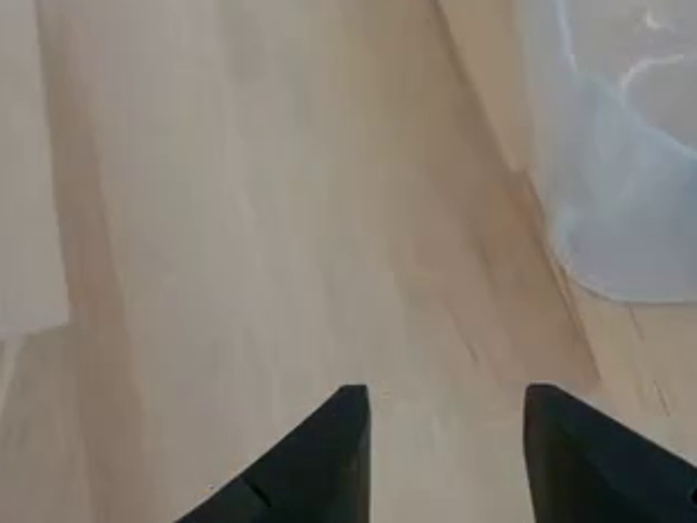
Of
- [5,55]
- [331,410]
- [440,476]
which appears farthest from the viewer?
[5,55]

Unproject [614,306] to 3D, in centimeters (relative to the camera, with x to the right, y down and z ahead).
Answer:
(7.8, 1.3, 21.0)

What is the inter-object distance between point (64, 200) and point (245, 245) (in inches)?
2.34

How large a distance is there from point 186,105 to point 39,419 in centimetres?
10.9

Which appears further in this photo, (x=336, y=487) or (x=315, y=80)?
(x=315, y=80)

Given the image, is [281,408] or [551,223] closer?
[281,408]

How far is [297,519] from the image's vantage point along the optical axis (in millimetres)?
65

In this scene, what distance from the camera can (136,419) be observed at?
7.88 inches

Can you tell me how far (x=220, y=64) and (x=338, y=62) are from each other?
4.0cm

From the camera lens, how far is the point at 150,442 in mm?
197

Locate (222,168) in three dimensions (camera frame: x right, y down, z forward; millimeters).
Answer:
(-39, -29, 236)

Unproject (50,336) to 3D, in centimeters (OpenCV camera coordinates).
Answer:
(-8.4, 2.1, 21.2)

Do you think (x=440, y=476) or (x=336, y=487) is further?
(x=440, y=476)

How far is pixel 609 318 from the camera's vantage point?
0.208 m

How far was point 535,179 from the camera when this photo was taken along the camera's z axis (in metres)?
0.230

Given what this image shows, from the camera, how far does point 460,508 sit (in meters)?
0.186

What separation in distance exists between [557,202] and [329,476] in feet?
0.543

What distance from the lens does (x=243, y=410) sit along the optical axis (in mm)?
200

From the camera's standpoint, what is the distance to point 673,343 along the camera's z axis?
0.204m

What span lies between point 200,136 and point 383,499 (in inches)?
5.05

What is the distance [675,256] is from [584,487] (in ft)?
0.461

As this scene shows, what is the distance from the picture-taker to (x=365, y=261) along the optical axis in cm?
21.9

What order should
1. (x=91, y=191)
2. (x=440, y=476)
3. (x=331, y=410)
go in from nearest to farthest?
1. (x=331, y=410)
2. (x=440, y=476)
3. (x=91, y=191)
